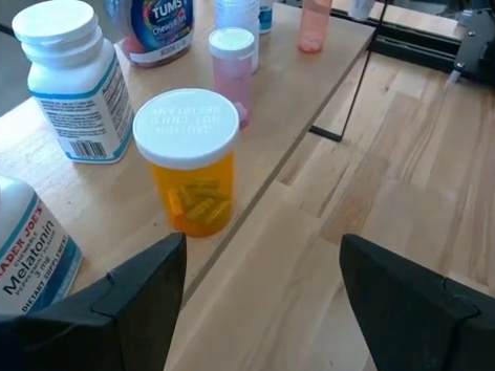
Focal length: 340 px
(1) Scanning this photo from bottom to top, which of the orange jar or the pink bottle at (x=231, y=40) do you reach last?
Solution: the pink bottle
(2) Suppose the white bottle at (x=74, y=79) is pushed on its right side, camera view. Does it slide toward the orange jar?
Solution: no
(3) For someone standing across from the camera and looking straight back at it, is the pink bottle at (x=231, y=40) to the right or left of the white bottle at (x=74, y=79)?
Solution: left
